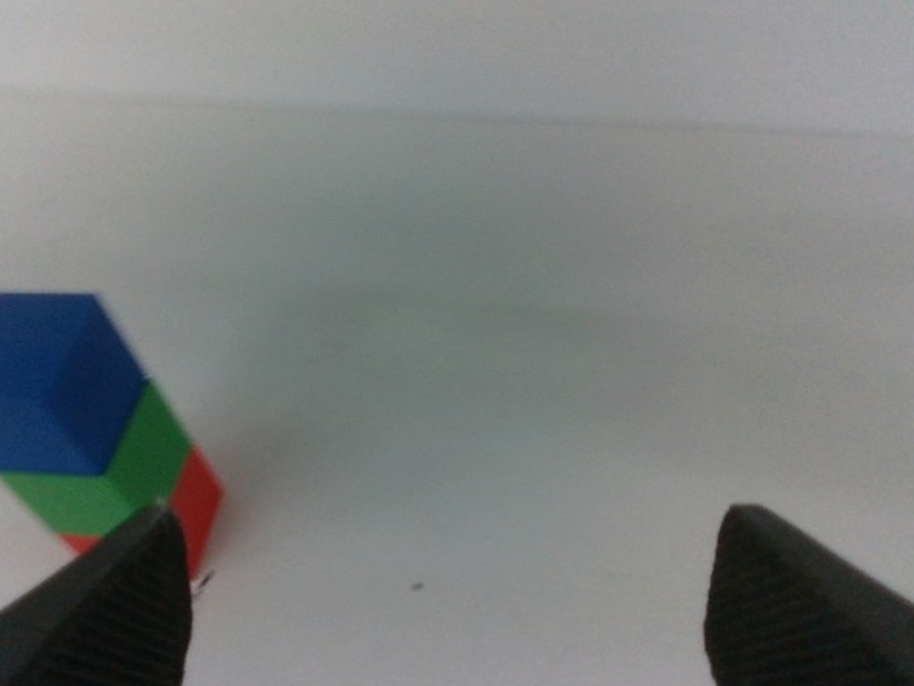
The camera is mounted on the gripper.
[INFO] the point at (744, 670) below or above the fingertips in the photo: below
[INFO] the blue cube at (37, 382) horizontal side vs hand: left
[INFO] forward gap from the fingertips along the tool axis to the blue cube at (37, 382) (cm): 17.4
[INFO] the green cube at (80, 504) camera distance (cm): 35.2
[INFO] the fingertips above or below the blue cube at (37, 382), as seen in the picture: below
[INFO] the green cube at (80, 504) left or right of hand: left
